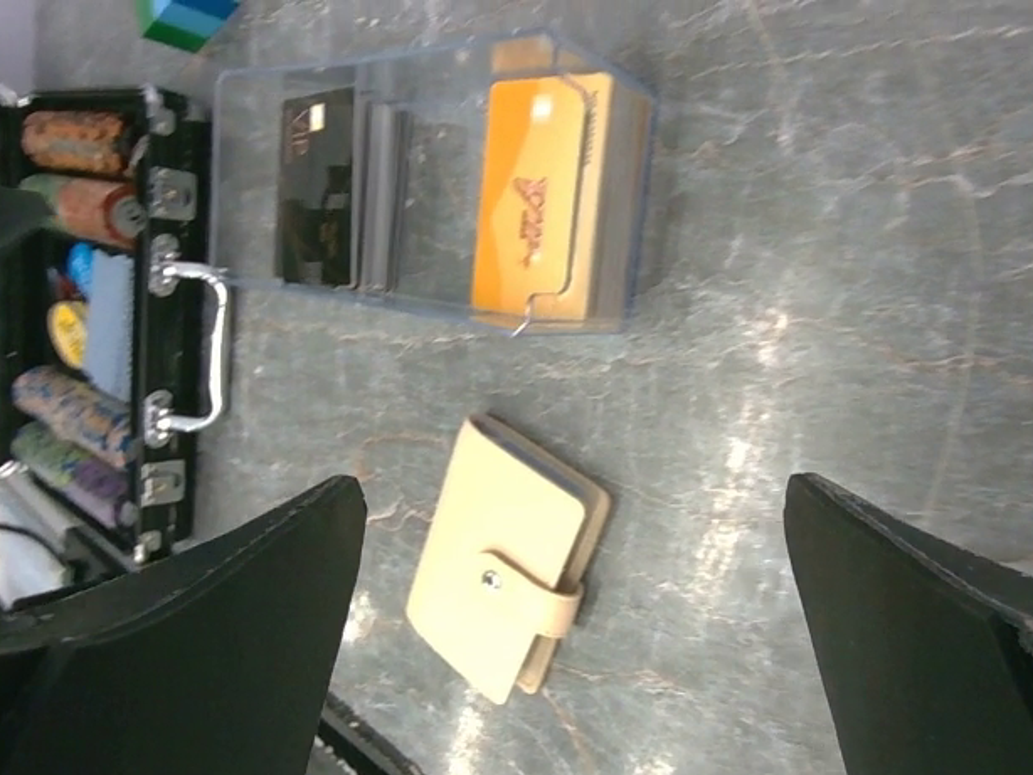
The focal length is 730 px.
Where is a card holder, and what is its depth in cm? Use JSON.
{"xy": [522, 511], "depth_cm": 29.9}
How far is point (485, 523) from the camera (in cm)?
31.2
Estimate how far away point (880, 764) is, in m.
0.10
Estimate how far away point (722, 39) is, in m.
0.25
